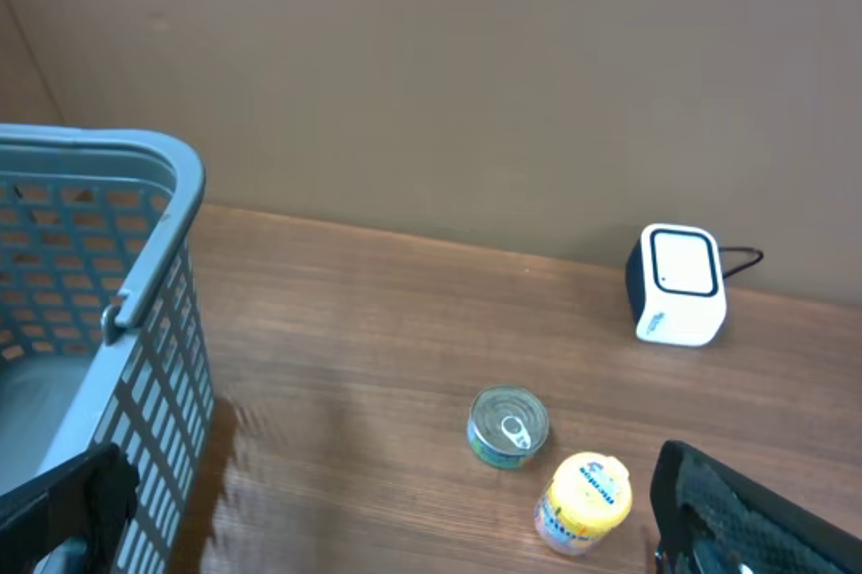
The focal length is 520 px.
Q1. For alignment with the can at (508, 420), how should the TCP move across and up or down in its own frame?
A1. To line the gripper up with the can at (508, 420) in its own frame, it should move 11.1 centimeters to the right and 26.4 centimeters down.

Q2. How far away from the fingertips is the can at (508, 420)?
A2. Straight-line range from the fingertips to the can at (508, 420): 43.1 centimeters.

